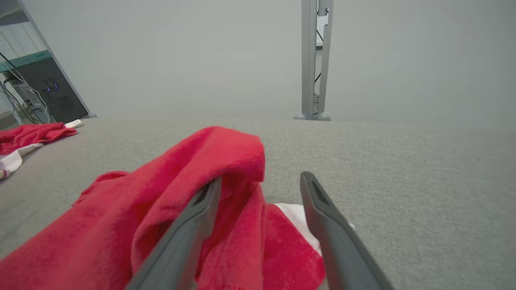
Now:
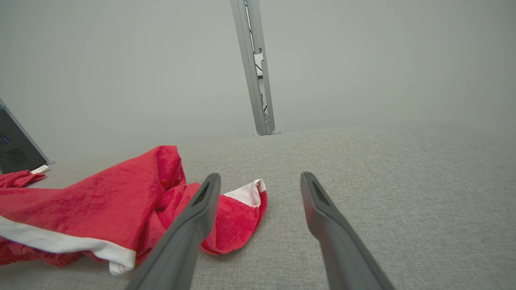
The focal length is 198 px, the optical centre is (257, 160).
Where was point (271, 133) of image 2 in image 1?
[318, 116]
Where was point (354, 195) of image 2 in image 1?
[461, 244]
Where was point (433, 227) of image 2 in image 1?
out of view
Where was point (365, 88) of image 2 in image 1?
[451, 78]
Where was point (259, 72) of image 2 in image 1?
[318, 42]
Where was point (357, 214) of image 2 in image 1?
[469, 279]
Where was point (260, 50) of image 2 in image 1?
[326, 12]
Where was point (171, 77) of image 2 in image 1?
[215, 37]
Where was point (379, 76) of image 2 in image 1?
[475, 65]
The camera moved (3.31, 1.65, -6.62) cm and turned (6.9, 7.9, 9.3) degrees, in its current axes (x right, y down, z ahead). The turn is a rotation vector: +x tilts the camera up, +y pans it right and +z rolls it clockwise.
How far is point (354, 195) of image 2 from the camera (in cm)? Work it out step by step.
Match in image 1: (461, 244)
Lens distortion: too large to triangulate
Depth ≈ 21.8 cm
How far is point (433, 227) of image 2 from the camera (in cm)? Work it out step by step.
Match in image 1: out of view, so can't triangulate
Depth ≈ 17.2 cm
